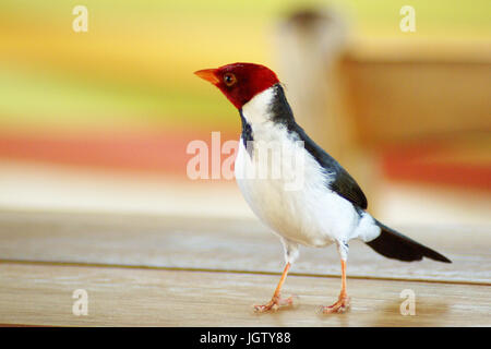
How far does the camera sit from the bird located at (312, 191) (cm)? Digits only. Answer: 47.3
